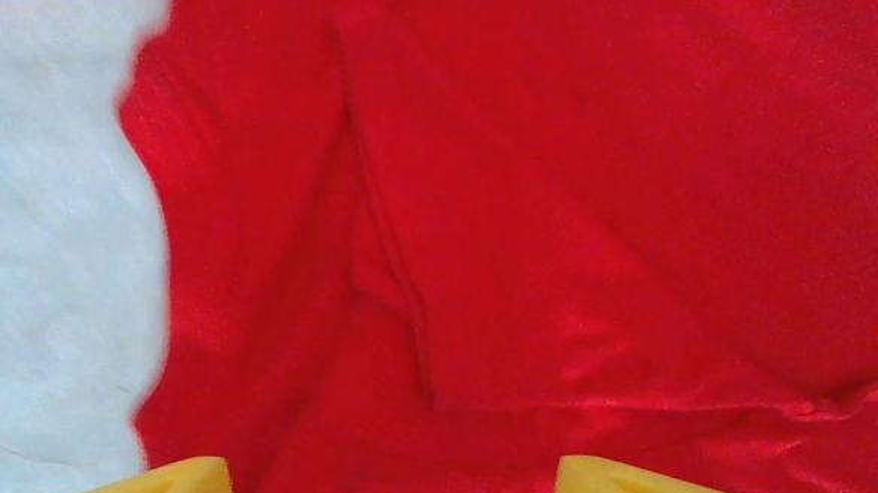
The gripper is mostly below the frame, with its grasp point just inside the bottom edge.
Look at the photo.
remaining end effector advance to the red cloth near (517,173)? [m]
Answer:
0.164m
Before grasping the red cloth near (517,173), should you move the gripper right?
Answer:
yes
